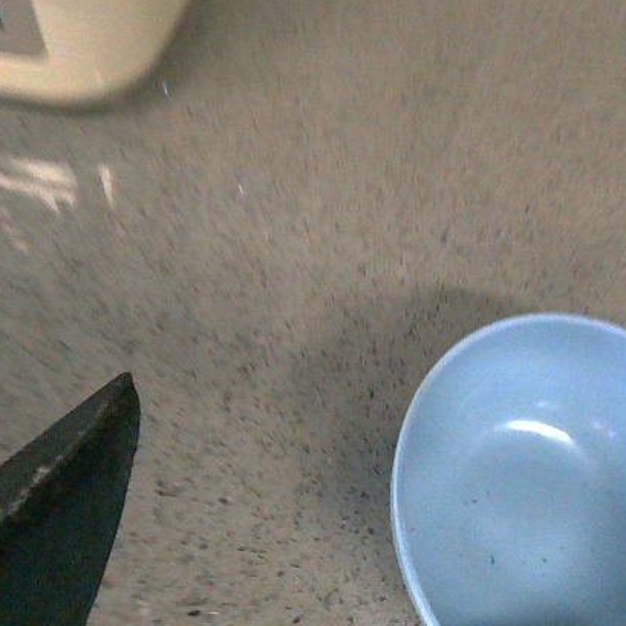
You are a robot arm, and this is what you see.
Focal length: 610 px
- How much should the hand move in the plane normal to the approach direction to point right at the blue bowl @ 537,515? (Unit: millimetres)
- 68 mm to the right, then 126 mm down
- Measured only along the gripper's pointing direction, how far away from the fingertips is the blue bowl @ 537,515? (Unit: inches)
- 2.9 in
